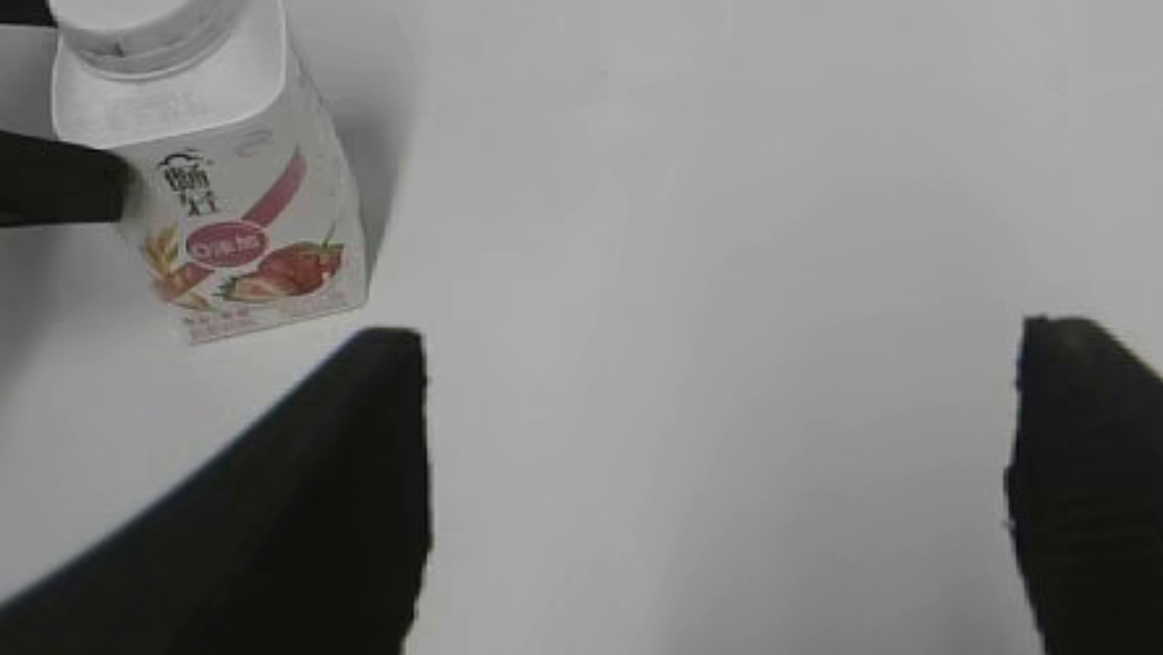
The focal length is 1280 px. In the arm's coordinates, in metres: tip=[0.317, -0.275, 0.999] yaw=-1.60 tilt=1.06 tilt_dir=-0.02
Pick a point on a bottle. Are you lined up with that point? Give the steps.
Bottle: pixel (213, 184)
Where the gripper would land if lowered straight down: below the picture
Error right in the picture: about -0.128 m
Error up in the picture: about 0.137 m
Picture right, in the arm's axes = (cos(yaw), sin(yaw)) = (cos(-1.60), sin(-1.60)) = (-0.029, -1.000)
Picture up, in the arm's axes = (-sin(yaw), cos(yaw)) = (1.000, -0.029)
Move = error right * picture right + error up * picture up = -0.128 * (-0.029, -1.000) + 0.137 * (1.000, -0.029) = (0.141, 0.124) m
New position = tip + move = (0.317, -0.275) + (0.141, 0.124) = (0.458, -0.151) m
Length of the move = sqrt(0.141^2 + 0.124^2) = 0.188 m
Lined up (within 0.02 m)? 0.188 >= 0.02, so no
